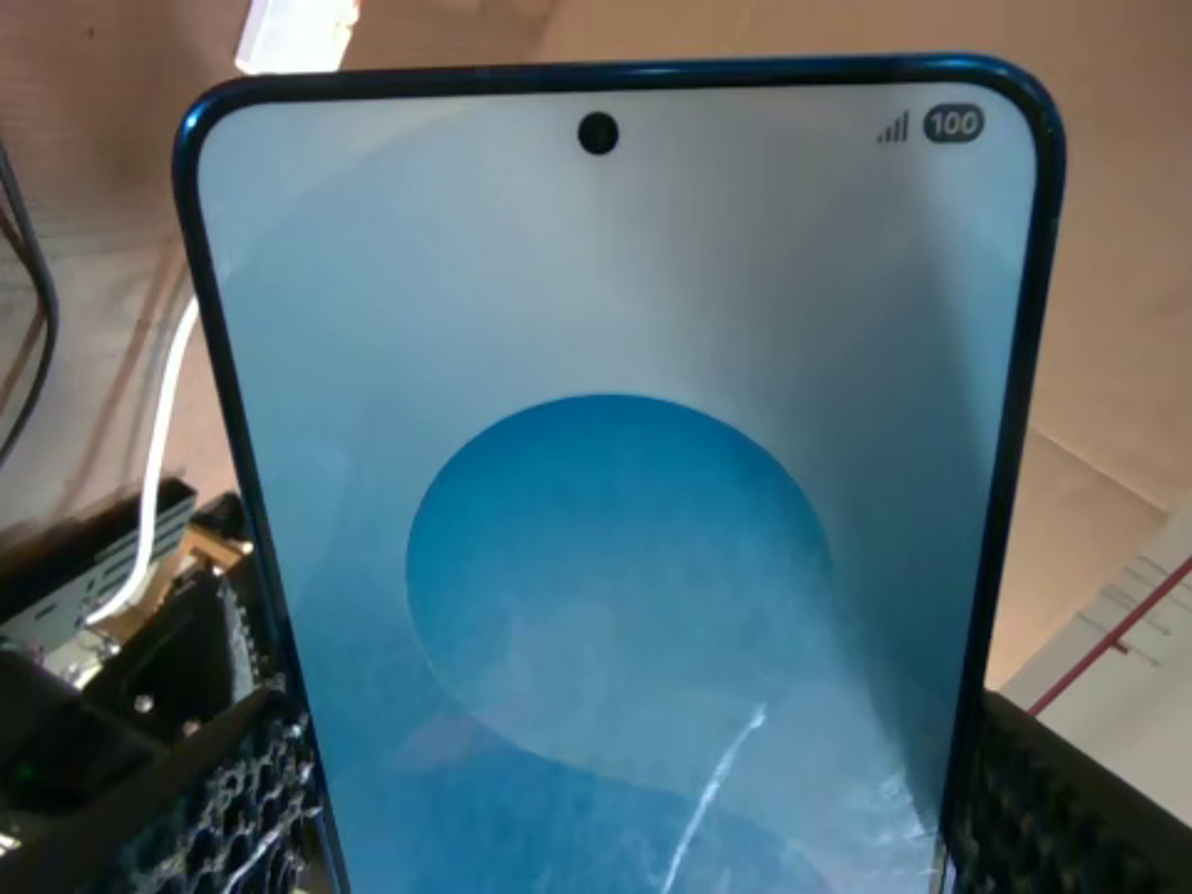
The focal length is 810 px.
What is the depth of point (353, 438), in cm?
8.0
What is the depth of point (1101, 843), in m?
0.064
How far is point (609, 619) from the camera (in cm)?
8.6
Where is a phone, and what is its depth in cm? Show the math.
Location: (622, 301)
Endpoints: (239, 475), (1014, 475)
Size in the image = 1014 − 239 = 775 px
True size ≈ 7.8 cm
Distance from the camera = focal length × true size / size in the image = 810 × 7.8 / 775 = 8.2 cm
